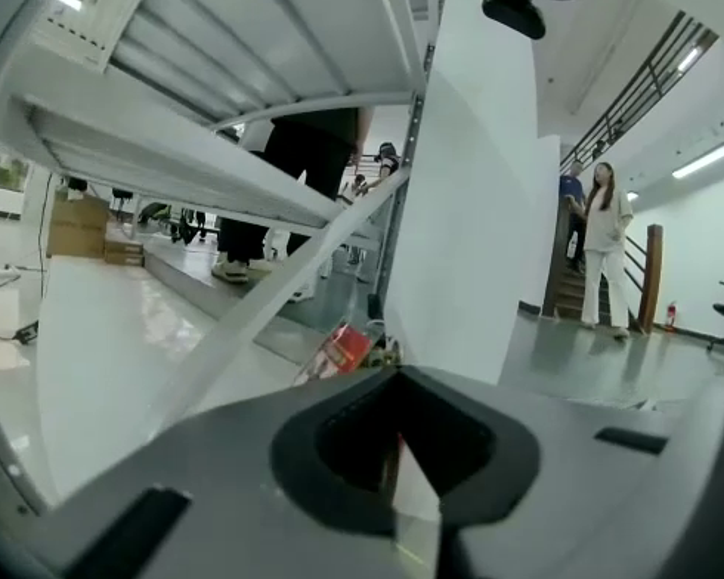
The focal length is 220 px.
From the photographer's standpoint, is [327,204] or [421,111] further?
[421,111]

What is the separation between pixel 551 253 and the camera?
179.9 cm

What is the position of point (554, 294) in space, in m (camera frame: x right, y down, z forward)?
(1.945, 0.115, 1.777)

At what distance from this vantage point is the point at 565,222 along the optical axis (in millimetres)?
1722

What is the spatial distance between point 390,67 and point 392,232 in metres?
0.417

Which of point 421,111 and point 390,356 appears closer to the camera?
point 390,356

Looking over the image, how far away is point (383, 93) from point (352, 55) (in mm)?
138

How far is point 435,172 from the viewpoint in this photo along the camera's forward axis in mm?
322

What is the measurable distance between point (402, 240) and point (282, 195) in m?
0.204

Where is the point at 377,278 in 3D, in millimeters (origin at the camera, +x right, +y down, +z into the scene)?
(35, -25, 513)

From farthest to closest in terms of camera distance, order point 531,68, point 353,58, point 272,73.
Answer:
1. point 272,73
2. point 353,58
3. point 531,68

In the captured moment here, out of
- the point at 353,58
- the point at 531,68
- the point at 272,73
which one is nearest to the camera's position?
the point at 531,68

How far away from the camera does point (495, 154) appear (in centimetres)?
28.0

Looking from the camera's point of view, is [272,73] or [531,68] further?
[272,73]

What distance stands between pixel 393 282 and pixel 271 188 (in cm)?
23.7

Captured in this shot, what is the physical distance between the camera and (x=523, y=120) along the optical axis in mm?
251

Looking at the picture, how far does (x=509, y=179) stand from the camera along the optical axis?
0.911 ft

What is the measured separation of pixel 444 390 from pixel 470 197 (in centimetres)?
32.2

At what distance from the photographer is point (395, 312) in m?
0.373

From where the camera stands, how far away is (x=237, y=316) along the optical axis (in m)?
0.174

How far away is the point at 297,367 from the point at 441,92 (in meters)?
0.733

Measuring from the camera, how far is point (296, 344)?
2.127ft

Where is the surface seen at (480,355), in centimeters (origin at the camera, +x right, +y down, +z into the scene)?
(18.7, 11.1, 32.5)
